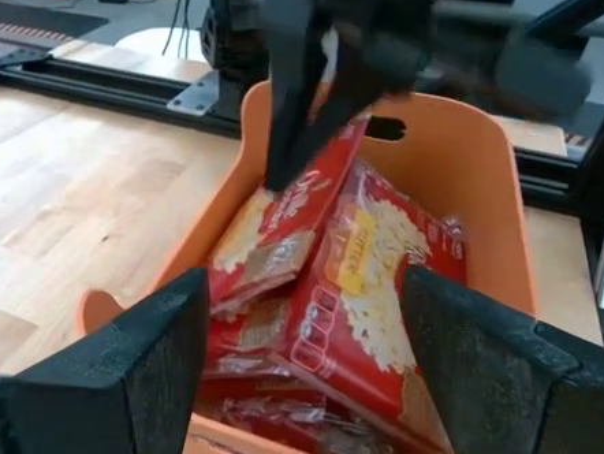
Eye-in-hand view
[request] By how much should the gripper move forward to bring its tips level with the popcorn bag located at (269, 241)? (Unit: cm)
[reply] 11.6 cm
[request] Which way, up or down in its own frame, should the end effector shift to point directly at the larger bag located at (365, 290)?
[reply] down
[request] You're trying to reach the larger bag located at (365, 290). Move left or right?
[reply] right
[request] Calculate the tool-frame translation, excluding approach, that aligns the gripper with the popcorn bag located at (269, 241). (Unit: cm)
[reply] left by 0.8 cm and down by 3.8 cm
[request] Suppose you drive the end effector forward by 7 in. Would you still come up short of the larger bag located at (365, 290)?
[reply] no
